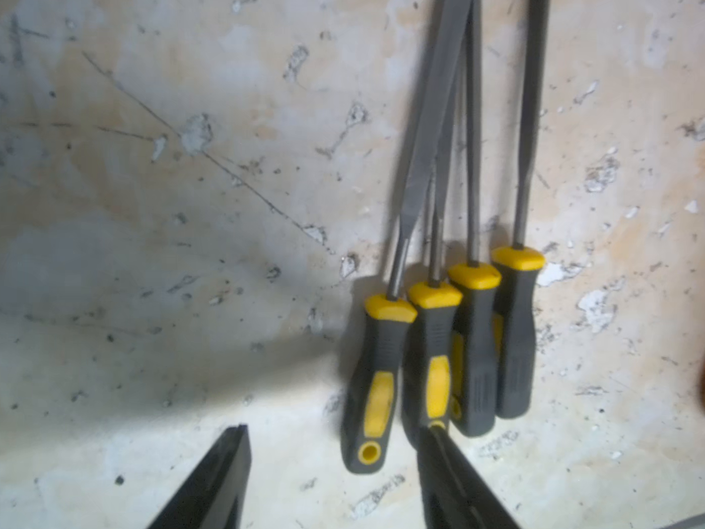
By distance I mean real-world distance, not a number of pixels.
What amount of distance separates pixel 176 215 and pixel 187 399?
0.06 m

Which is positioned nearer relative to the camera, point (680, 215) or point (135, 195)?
point (135, 195)

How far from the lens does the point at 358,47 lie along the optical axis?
0.10 metres

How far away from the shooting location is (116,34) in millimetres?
80

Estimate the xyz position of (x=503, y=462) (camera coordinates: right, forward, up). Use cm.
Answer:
(7.0, 16.3, -8.6)

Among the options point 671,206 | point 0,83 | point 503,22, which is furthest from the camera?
point 671,206

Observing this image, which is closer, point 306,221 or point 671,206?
point 306,221

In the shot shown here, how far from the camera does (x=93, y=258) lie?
9.2 centimetres

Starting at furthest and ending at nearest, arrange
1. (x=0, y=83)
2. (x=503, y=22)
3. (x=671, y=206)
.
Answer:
1. (x=671, y=206)
2. (x=503, y=22)
3. (x=0, y=83)

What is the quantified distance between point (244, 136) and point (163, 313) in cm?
5.5

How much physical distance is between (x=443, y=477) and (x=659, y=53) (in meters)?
0.16

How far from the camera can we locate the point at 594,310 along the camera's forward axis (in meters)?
0.15

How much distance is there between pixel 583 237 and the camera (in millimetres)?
140

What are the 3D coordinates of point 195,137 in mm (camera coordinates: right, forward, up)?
(-44, 91, 33)

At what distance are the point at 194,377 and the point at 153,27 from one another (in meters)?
0.09

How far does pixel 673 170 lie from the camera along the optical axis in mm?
144

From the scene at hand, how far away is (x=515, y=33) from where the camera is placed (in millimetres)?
109

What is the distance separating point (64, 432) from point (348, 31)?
141mm

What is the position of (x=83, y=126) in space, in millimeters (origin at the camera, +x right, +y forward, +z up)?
(-69, 83, 33)

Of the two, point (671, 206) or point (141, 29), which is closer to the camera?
point (141, 29)

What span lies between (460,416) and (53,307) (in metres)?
0.13

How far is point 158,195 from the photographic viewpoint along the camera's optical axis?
0.302 feet

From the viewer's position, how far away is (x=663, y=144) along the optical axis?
139 mm
